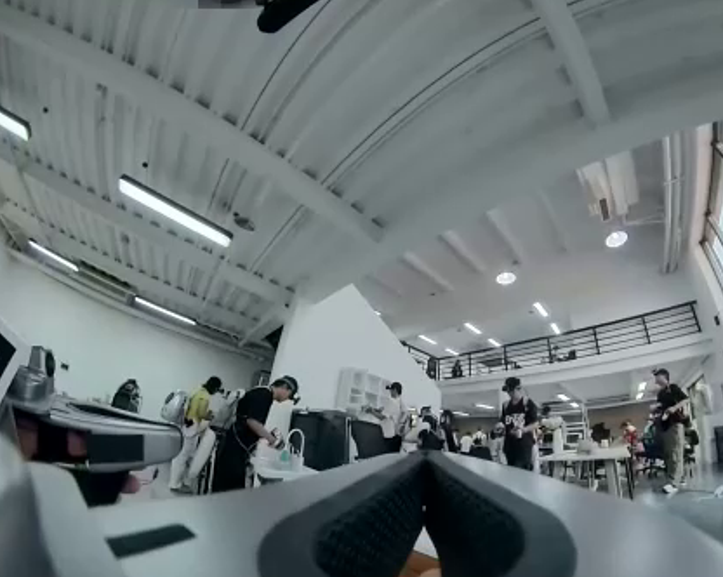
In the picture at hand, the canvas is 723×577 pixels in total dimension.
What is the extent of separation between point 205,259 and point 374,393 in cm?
348.2

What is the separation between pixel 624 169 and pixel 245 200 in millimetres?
5812

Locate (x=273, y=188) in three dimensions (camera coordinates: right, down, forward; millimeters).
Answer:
(-796, -889, 2358)

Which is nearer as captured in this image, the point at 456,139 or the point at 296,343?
the point at 456,139

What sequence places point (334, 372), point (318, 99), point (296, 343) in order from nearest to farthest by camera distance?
1. point (318, 99)
2. point (296, 343)
3. point (334, 372)

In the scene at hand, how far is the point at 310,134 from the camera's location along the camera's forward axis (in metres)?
1.864

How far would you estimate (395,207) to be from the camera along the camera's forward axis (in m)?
2.287

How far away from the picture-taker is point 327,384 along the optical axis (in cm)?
428.1

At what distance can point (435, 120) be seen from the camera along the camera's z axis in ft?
5.157

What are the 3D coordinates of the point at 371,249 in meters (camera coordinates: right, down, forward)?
(0.085, -0.375, 2.552)

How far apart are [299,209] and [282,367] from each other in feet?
6.103

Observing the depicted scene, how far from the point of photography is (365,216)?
96.06 inches

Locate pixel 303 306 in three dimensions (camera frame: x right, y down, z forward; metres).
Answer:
(-0.782, 0.235, 3.592)

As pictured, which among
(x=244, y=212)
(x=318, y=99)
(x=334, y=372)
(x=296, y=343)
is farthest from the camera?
(x=334, y=372)

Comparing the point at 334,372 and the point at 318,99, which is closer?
the point at 318,99

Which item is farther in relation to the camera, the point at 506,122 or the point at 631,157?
the point at 631,157

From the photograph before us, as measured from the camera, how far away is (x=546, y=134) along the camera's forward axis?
1.347m

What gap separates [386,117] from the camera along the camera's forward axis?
163.1cm

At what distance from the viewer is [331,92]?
156.6 cm

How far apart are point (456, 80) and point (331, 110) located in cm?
80.6

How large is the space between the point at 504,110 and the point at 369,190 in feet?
3.882

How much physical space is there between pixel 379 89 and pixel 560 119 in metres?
1.157

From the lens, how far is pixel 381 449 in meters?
2.346
